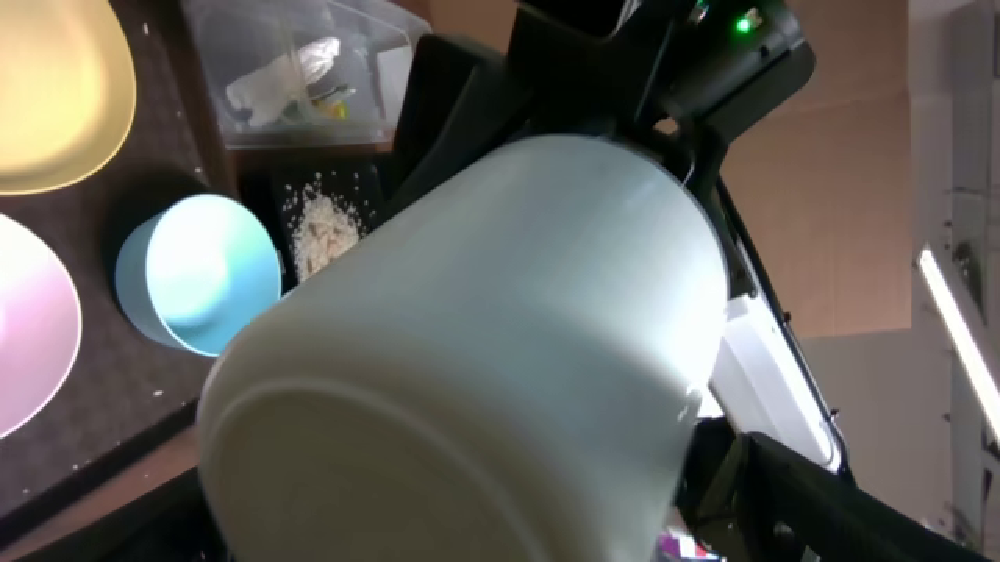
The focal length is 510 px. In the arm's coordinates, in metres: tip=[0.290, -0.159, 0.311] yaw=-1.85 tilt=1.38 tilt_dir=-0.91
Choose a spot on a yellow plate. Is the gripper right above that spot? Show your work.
Yellow plate: pixel (67, 72)
Where the gripper would land: left of the picture
Gap right in the picture ≈ 0.036 m
Gap up in the picture ≈ 0.251 m
Picture right, in the arm's axes = (cos(yaw), sin(yaw)) = (cos(-1.85), sin(-1.85)) = (-0.276, -0.961)
Picture up, in the arm's axes = (-sin(yaw), cos(yaw)) = (0.961, -0.276)
Move = gap right × picture right + gap up × picture up = 0.036 × (-0.276, -0.961) + 0.251 × (0.961, -0.276) = (0.231, -0.104) m
Target = tip + move = (0.290, -0.159) + (0.231, -0.104) = (0.521, -0.263) m
Length of the move = √(0.231² + (-0.104)²) = 0.253 m
Lined up (within 0.02 m)? 0.253 ≥ 0.02, so no
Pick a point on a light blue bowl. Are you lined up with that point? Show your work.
Light blue bowl: pixel (196, 267)
Where the gripper would land: left of the picture
Gap right in the picture ≈ 0.164 m
Gap up in the picture ≈ 0.174 m
Picture right, in the arm's axes = (cos(yaw), sin(yaw)) = (cos(-1.85), sin(-1.85)) = (-0.276, -0.961)
Picture up, in the arm's axes = (-sin(yaw), cos(yaw)) = (0.961, -0.276)
Move = gap right × picture right + gap up × picture up = 0.164 × (-0.276, -0.961) + 0.174 × (0.961, -0.276) = (0.122, -0.206) m
Target = tip + move = (0.290, -0.159) + (0.122, -0.206) = (0.412, -0.365) m
Length of the move = √(0.122² + (-0.206)²) = 0.239 m
Lined up (within 0.02 m)? 0.239 ≥ 0.02, so no
